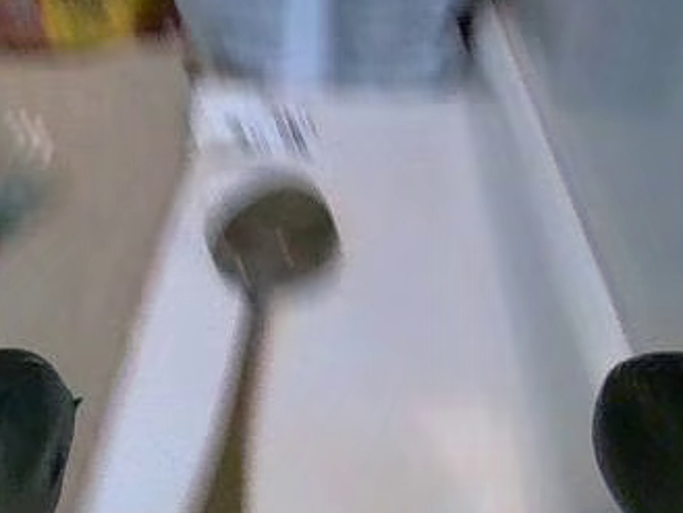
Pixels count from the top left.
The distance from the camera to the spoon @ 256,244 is 11 inches.
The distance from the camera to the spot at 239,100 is 16 inches.
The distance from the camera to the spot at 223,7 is 16 inches.
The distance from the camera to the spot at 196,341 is 9 inches.
